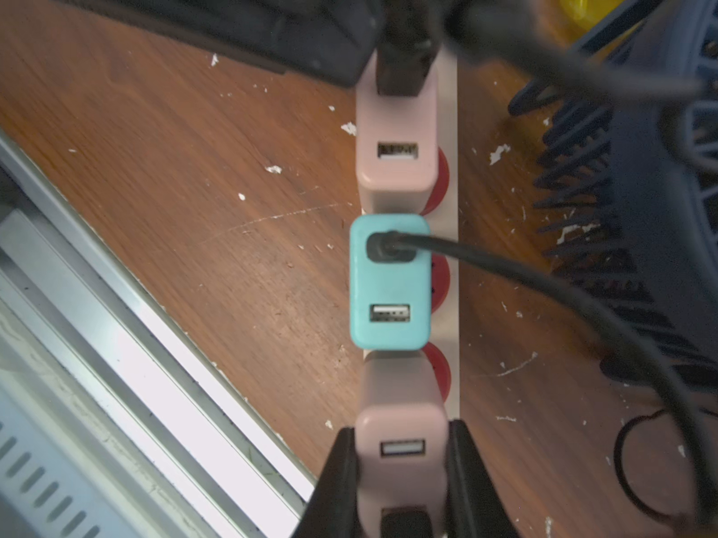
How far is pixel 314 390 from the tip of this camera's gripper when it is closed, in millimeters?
91

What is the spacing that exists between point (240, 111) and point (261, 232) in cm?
6.5

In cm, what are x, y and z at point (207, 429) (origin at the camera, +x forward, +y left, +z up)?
(18.5, 8.6, -8.7)

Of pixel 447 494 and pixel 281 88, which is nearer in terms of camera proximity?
pixel 447 494

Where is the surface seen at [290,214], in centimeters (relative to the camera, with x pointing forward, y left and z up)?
(17.8, 3.8, 2.9)

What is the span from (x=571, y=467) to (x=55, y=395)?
0.975 ft

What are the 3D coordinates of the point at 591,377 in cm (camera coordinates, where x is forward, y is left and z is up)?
(15.6, -13.1, -5.7)

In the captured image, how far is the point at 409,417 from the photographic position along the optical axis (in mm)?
70

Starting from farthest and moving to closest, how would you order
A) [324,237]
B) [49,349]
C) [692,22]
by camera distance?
[49,349] > [324,237] > [692,22]

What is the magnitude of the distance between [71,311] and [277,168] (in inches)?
5.63

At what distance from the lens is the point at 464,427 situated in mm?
71

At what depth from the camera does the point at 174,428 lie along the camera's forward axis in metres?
0.187

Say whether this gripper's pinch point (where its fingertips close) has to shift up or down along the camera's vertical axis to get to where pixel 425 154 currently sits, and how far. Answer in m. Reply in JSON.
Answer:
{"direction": "up", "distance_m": 0.081}

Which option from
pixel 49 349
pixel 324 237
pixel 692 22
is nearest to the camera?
pixel 692 22

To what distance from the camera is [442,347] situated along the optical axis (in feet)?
0.449

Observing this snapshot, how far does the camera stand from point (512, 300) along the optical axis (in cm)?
16.0

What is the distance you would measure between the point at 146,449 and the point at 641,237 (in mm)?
253

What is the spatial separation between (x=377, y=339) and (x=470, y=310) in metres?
0.095

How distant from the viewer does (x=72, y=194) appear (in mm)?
195

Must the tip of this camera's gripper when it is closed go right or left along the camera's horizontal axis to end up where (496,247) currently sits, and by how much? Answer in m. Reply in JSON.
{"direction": "right", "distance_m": 0.067}

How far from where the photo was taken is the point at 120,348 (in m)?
0.192

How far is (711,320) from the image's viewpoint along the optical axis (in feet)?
0.227

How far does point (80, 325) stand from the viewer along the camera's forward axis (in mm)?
194

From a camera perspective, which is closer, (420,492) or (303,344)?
(420,492)

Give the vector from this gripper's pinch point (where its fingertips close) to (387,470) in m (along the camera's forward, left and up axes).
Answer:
(-0.025, 0.005, 0.007)

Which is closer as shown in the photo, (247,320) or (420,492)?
(420,492)
